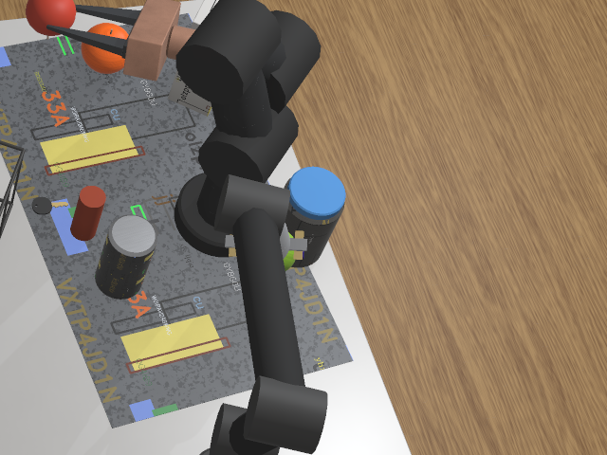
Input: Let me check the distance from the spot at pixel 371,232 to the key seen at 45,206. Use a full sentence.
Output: The 3D distance between the spot at pixel 371,232 and the key seen at 45,206 comes to 1.27 m.
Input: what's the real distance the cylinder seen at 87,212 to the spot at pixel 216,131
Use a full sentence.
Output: The Euclidean distance from the cylinder seen at 87,212 to the spot at pixel 216,131 measures 0.22 m.
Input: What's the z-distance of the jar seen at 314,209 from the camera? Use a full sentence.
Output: Looking through the camera, the jar seen at 314,209 is about 2.49 m away.
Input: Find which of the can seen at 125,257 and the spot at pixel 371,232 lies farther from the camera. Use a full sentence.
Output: Comparing the spot at pixel 371,232 and the can seen at 125,257, the more distant object is the spot at pixel 371,232.
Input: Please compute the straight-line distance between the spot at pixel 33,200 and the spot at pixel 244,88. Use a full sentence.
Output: A straight line from the spot at pixel 33,200 to the spot at pixel 244,88 would be 0.42 m long.
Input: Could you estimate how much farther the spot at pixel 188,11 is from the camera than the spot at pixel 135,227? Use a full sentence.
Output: The distance from the camera to the spot at pixel 188,11 exceeds that to the spot at pixel 135,227 by 0.38 m.
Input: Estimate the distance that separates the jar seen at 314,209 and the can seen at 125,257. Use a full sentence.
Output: Between the jar seen at 314,209 and the can seen at 125,257, the distance is 0.27 m.
